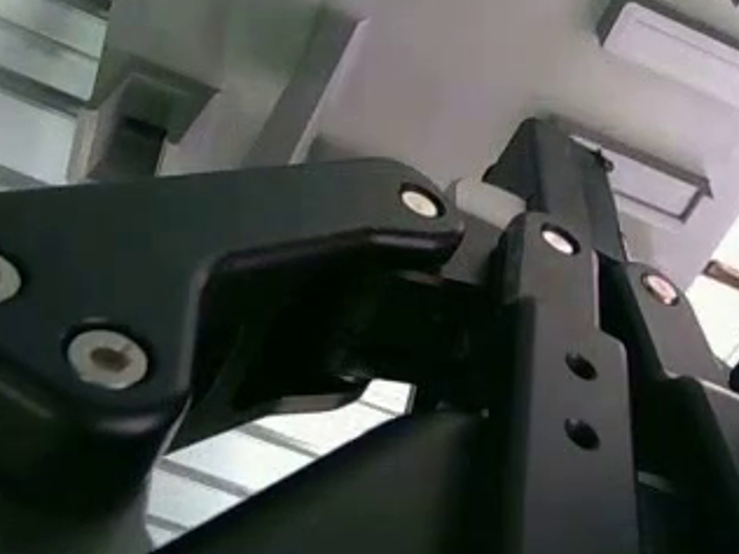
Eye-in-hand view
Of the two, the point at (616, 118) and the point at (508, 174), the one nearest the camera is the point at (508, 174).
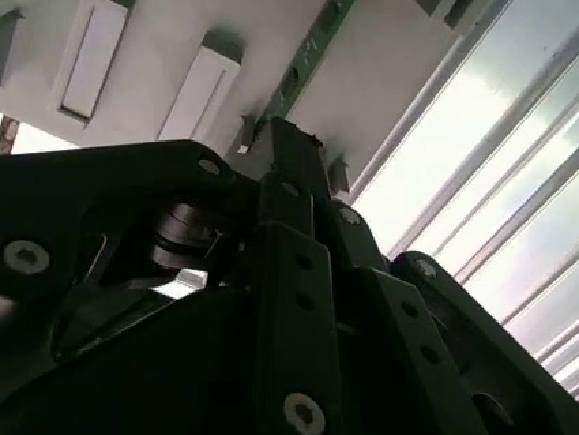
Of the two, the point at (273, 295) and the point at (285, 141), the one nearest the camera is the point at (273, 295).
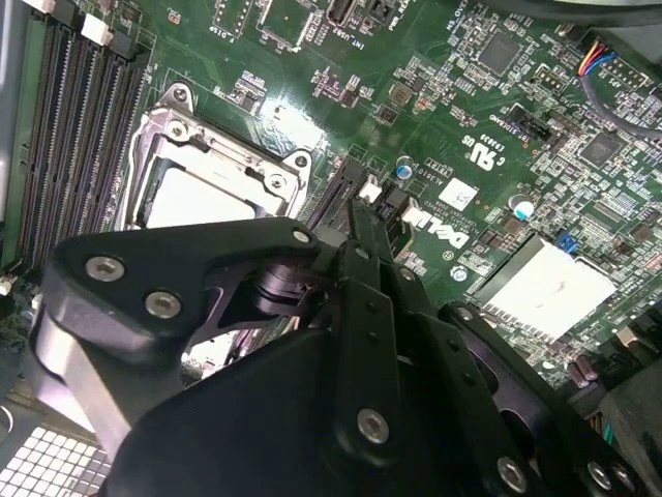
Of the two, the point at (368, 374) and the point at (515, 280), the one nearest the camera is the point at (368, 374).
